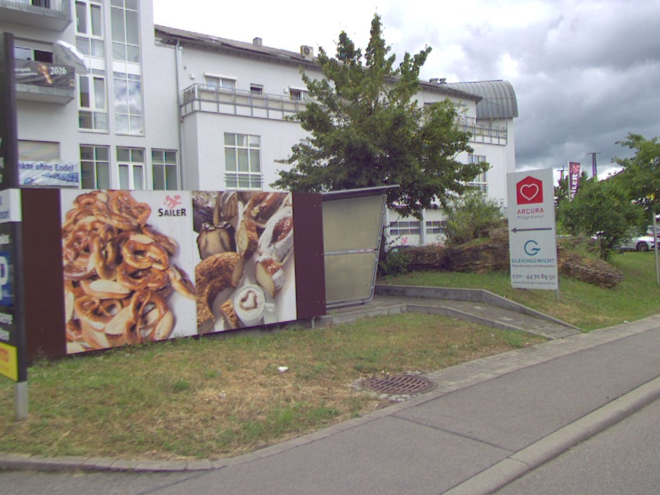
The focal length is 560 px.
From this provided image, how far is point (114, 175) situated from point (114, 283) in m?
21.7

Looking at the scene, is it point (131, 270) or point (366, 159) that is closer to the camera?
point (131, 270)

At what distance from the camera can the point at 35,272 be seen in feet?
22.4

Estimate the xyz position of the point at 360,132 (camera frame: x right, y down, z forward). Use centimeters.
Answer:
(72, -268, 1354)

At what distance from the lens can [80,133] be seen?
86.6ft

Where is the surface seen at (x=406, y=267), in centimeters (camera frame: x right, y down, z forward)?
(199, 51, 1495)

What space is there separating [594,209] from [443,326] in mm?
11726

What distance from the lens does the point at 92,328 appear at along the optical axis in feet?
23.9

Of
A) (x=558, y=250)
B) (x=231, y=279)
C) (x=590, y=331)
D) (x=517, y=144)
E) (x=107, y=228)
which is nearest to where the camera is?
(x=107, y=228)

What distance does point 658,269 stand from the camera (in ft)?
62.4

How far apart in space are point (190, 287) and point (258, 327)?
138 centimetres

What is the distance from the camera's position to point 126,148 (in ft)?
91.6

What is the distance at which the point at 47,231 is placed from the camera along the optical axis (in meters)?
6.93

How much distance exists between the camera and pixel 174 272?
8008mm

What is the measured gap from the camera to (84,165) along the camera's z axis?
30.7 m

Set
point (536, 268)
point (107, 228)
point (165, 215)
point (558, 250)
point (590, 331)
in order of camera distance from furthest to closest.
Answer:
1. point (558, 250)
2. point (536, 268)
3. point (590, 331)
4. point (165, 215)
5. point (107, 228)

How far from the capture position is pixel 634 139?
31318 mm

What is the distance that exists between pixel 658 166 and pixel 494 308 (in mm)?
24027

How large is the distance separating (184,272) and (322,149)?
23.8 feet

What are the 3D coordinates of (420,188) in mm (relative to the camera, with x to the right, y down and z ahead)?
(2158, -1369, 13706)

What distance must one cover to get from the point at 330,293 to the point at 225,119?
2101cm

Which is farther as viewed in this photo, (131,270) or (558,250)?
(558,250)

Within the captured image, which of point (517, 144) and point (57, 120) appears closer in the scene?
point (57, 120)
